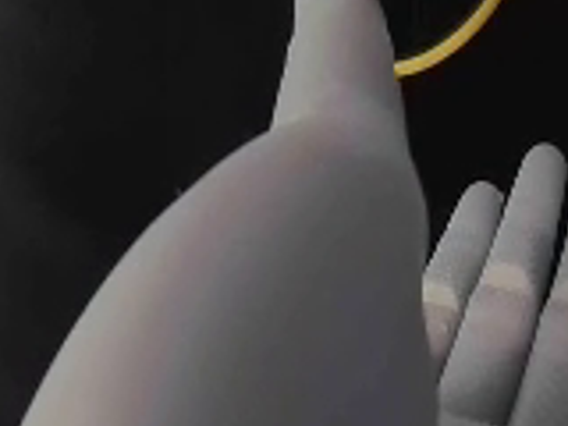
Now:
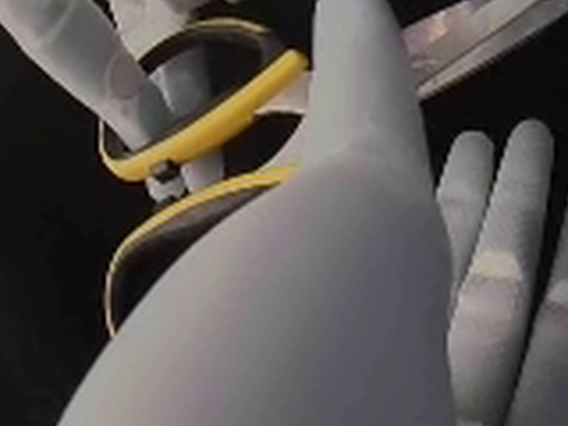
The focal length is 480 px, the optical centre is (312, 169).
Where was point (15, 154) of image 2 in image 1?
[95, 125]
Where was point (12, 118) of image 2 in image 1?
[87, 93]
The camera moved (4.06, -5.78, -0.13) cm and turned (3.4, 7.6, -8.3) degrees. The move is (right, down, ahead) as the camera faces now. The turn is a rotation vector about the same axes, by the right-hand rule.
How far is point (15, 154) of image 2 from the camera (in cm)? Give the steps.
Match in image 1: (95, 125)
Lens distortion: too large to triangulate
Depth by eye ≈ 75.6 cm
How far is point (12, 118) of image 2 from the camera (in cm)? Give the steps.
Match in image 1: (87, 93)
Lens distortion: too large to triangulate
Depth by eye ≈ 78.4 cm
